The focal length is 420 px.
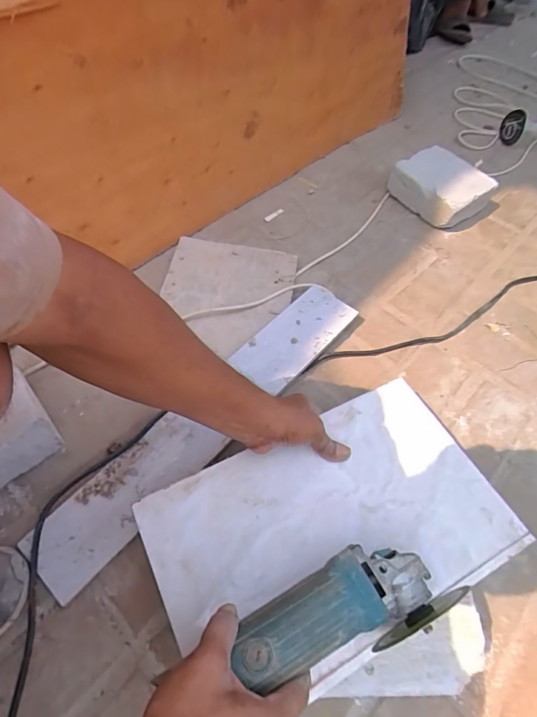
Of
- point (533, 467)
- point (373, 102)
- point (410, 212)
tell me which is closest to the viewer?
point (533, 467)

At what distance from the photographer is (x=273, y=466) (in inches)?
20.11

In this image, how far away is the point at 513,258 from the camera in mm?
887

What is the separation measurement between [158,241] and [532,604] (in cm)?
81.7

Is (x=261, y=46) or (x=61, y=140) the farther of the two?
(x=261, y=46)

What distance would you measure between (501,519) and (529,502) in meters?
0.15

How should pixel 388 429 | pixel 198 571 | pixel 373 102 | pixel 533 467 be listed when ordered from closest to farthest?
pixel 198 571
pixel 388 429
pixel 533 467
pixel 373 102

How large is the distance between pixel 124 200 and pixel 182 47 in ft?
0.84

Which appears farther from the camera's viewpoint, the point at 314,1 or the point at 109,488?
the point at 314,1

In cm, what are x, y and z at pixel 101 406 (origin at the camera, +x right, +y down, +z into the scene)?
(-25.6, 7.4, 63.9)

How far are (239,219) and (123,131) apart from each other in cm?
31.1

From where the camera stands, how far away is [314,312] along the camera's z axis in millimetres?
733

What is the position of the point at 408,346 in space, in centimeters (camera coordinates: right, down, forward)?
(24.6, -2.0, 73.1)

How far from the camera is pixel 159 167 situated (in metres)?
0.74

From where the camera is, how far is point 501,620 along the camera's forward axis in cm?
50.1

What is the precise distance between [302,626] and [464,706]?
0.887 ft

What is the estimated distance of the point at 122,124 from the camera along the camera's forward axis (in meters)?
0.66

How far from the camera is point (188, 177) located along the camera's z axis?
0.80 m

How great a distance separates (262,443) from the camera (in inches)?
18.81

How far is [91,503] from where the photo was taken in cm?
54.3

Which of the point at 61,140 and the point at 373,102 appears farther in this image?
the point at 373,102

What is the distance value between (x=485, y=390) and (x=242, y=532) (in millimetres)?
471

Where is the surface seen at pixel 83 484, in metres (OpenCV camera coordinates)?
(-0.249, 0.169, 0.560)
